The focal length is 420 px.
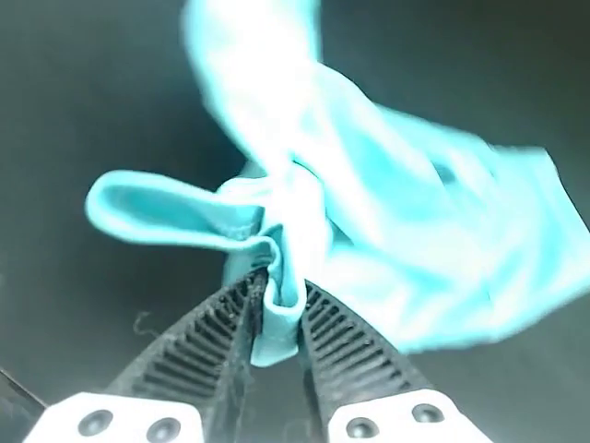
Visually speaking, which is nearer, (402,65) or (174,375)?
(174,375)

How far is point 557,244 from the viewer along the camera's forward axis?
28.8 centimetres

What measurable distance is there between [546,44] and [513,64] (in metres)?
0.033

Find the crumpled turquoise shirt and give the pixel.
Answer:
(387, 240)

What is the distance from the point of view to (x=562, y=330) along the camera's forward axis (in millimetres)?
325

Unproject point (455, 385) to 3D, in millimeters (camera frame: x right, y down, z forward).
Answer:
(124, 127, 315)

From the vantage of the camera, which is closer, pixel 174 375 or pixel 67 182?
pixel 174 375

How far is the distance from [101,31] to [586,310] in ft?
1.376

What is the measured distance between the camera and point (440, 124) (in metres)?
0.320

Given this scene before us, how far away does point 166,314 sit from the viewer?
29.3 centimetres

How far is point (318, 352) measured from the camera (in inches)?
3.87

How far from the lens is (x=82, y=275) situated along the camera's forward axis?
0.945 feet

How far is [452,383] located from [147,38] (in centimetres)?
33.6

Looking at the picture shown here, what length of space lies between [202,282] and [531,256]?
22.7 cm

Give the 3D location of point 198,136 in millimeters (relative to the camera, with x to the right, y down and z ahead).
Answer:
(-66, -57, 300)

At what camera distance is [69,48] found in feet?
0.966

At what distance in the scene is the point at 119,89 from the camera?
0.972 ft

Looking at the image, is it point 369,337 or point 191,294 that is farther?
point 191,294
